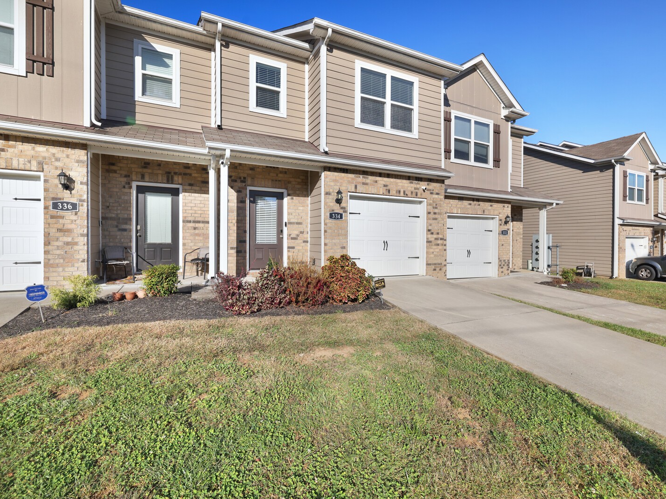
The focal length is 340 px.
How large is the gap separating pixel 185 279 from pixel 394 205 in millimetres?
5737

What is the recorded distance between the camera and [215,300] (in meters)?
6.42

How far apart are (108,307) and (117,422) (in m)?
3.88

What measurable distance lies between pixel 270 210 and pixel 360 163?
2.75 m

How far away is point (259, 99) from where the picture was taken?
904 cm

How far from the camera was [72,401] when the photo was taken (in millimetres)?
2960

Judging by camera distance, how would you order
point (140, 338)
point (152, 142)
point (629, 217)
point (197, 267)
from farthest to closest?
1. point (629, 217)
2. point (197, 267)
3. point (152, 142)
4. point (140, 338)

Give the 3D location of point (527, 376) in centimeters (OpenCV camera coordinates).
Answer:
(217, 141, 364)

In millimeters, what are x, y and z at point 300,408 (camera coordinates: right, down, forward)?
(-277, 1377, 2914)

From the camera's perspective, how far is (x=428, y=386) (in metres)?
3.33

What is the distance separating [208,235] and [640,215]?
19.6 metres

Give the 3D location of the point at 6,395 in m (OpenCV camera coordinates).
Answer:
(-2.82, 1.27, 3.04)

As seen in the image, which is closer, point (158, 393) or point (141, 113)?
point (158, 393)

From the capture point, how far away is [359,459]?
232cm

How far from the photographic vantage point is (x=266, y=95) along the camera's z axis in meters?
9.10

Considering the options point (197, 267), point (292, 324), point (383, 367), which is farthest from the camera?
point (197, 267)

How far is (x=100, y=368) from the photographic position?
3622 millimetres

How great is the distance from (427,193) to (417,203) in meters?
0.38

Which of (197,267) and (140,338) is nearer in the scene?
(140,338)

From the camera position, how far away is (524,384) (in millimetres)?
3428

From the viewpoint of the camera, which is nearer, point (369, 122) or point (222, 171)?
point (222, 171)

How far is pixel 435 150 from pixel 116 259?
8.87 metres

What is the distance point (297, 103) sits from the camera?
9364 millimetres
